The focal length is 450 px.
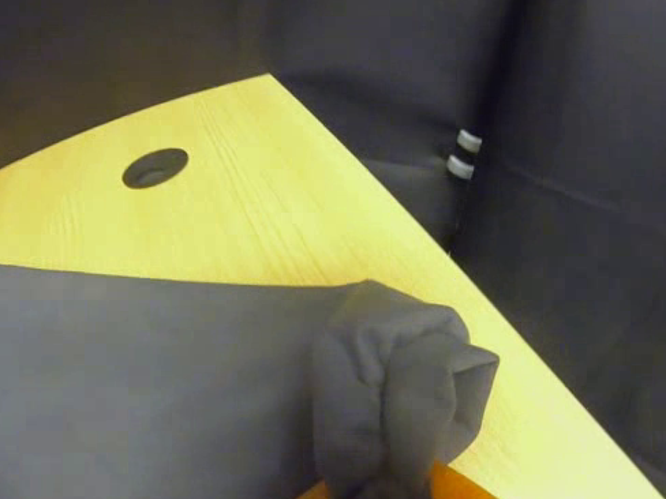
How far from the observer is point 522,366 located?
0.553ft

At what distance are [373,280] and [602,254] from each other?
0.351 metres

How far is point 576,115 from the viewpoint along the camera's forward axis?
0.366 m

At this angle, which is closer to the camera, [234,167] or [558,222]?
[234,167]

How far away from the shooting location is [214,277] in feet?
0.701

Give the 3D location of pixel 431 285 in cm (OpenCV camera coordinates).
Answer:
(4.7, 1.9, 20.3)

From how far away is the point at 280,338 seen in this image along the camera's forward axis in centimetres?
18.1

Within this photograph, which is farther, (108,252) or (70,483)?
(108,252)

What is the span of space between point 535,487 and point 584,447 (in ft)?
0.094

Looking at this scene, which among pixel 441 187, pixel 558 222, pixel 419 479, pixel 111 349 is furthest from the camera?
pixel 441 187

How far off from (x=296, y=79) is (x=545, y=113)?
0.867 ft

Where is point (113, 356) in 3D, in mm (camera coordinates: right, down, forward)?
(-101, 52, 175)

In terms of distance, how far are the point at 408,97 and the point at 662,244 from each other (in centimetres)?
34.1

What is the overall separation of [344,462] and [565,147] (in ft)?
1.348

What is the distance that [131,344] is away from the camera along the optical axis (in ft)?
0.592

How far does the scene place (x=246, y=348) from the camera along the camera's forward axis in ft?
0.583

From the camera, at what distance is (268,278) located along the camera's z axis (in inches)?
8.31

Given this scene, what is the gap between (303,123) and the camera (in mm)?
324

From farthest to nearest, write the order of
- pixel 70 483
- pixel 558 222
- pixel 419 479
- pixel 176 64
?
pixel 558 222
pixel 176 64
pixel 70 483
pixel 419 479

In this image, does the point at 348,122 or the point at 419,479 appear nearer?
the point at 419,479

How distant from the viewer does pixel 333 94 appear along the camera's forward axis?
46.3 centimetres

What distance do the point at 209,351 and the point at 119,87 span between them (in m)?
0.336

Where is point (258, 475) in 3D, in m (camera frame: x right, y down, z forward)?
(-0.030, 0.091, 0.137)
